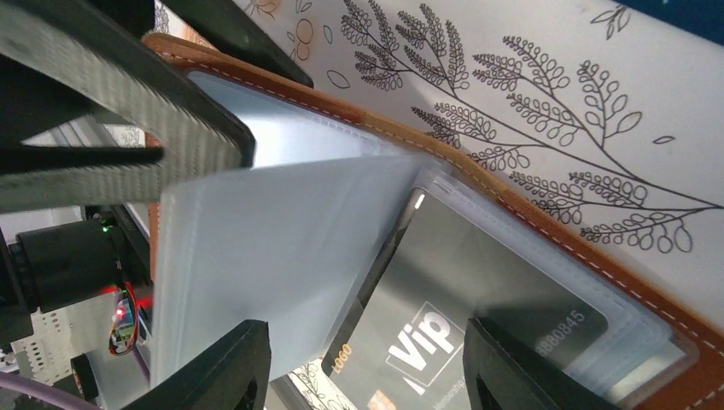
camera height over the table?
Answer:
The camera is 0.091 metres above the table.
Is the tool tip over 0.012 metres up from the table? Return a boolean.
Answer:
True
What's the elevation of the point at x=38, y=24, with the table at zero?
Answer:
The point at x=38, y=24 is 0.077 metres above the table.
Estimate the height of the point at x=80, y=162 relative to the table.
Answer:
The point at x=80, y=162 is 0.073 metres above the table.
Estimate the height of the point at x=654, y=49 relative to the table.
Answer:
Relative to the table, the height of the point at x=654, y=49 is 0.000 metres.
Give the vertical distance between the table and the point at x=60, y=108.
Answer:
Relative to the table, the height of the point at x=60, y=108 is 0.065 metres.
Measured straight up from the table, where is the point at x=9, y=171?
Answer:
Measured up from the table, the point at x=9, y=171 is at 0.083 metres.
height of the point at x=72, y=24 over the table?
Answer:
Measured up from the table, the point at x=72, y=24 is at 0.073 metres.
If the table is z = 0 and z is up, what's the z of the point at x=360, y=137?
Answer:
Measured up from the table, the point at x=360, y=137 is at 0.016 metres.
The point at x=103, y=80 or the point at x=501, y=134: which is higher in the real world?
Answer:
The one that's higher is the point at x=103, y=80.
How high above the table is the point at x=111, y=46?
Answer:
The point at x=111, y=46 is 0.069 metres above the table.
